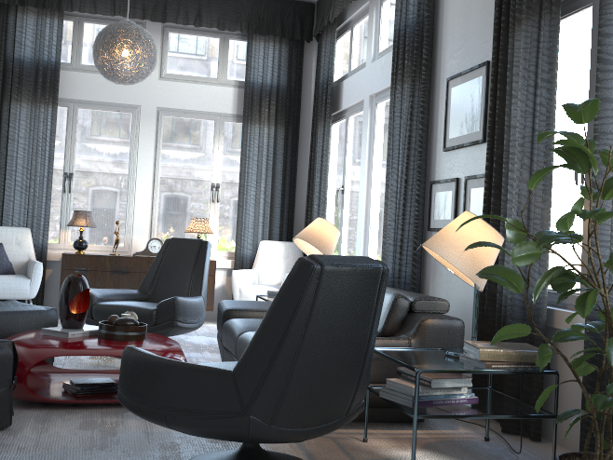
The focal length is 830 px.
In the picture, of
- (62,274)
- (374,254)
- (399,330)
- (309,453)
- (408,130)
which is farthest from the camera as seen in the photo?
(62,274)

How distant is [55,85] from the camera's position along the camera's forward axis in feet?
25.8

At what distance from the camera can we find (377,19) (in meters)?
6.86

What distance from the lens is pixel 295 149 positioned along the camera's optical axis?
8.44m

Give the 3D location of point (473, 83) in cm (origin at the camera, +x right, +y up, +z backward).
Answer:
(98, 86, -480)

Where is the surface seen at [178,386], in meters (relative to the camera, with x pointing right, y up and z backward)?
(-0.42, -0.52, -2.76)

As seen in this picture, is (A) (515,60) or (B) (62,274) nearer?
(A) (515,60)

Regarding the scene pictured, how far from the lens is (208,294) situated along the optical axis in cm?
785

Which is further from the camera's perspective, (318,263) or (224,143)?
(224,143)

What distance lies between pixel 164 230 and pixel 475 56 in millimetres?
4322

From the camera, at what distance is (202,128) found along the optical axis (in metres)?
8.34

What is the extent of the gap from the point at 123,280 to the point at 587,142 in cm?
575

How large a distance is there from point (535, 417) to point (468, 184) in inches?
76.3

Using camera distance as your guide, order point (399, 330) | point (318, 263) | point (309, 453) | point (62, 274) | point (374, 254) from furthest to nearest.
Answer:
point (62, 274) > point (374, 254) > point (399, 330) > point (309, 453) > point (318, 263)

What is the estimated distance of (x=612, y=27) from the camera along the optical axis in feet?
10.8

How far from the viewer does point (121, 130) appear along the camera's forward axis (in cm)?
816

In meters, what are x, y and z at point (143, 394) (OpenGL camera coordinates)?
(-0.56, -0.56, -2.86)

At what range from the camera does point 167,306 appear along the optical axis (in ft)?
17.5

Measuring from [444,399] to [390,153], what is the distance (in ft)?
9.63

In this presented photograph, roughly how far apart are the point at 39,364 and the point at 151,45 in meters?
2.93

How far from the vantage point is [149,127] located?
820cm

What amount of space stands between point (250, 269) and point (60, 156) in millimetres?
2131

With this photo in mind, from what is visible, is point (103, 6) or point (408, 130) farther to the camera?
point (103, 6)
